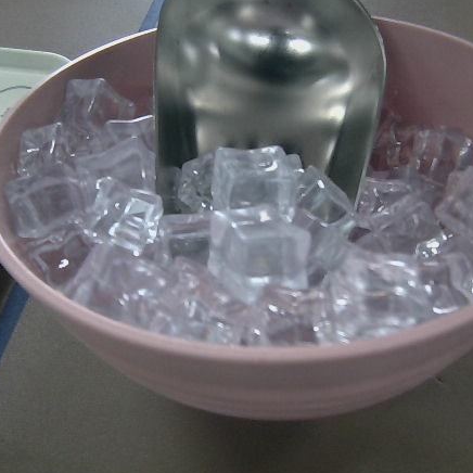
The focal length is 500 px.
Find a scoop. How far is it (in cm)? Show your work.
Pixel: (248, 50)
Opposite edges: (156, 53), (383, 89)
Apparent span = √((383 − 156)² + (89 − 53)²) = 230 px
Physical span ≈ 9.5 cm
Distance from the camera = focal length × physical span ÷ apparent span = 500 × 9.5 ÷ 230 = 20.7 cm
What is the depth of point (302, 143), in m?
0.212
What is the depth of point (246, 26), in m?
0.208
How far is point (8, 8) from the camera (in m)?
0.385
